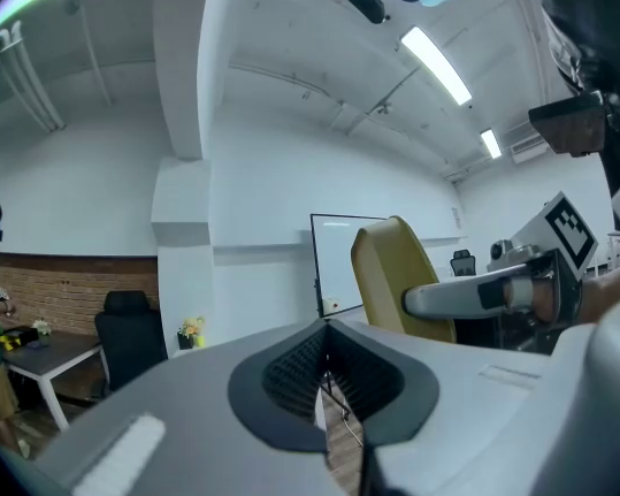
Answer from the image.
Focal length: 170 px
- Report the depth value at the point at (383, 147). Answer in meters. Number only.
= 2.506
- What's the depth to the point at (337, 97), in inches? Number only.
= 64.0
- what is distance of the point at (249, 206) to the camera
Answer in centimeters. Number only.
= 146.0
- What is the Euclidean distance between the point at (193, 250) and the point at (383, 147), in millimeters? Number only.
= 3027
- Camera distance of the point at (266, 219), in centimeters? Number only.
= 150.7
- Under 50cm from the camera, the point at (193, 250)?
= no
